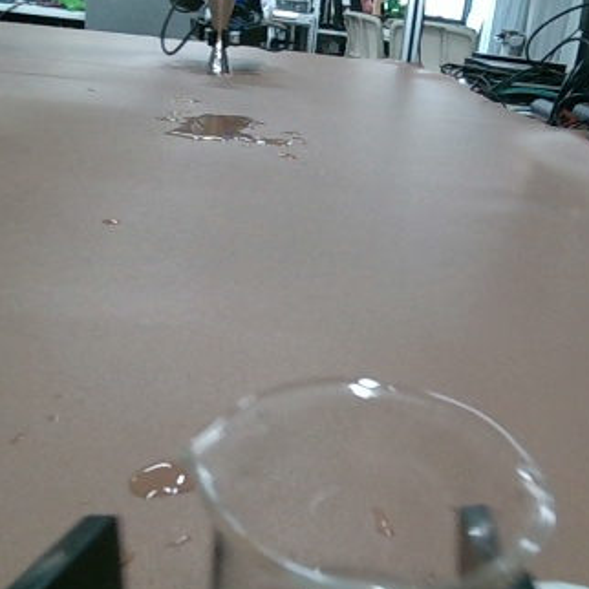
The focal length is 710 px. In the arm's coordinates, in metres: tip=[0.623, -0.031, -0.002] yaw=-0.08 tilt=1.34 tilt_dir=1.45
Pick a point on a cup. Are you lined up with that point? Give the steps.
Cup: at (363, 531)
Spot straight below the gripper: (291, 548)
Error right in the image ≈ 0.018 m
Error up in the image ≈ 0.006 m
Image right, in the arm's axes = (cos(yaw), sin(yaw)) = (cos(-0.08), sin(-0.08)) = (0.997, -0.080)
Image up, in the arm's axes = (-sin(yaw), cos(yaw)) = (0.080, 0.997)
Move = error right × image right + error up × image up = 0.018 × (0.997, -0.080) + 0.006 × (0.080, 0.997) = (0.018, 0.005) m
New position = tip + move = (0.623, -0.031) + (0.018, 0.005) = (0.641, -0.026) m
Length of the move = √(0.018² + 0.005²) = 0.019 m
Lined up (within 0.02 m)? 0.019 < 0.02, so yes
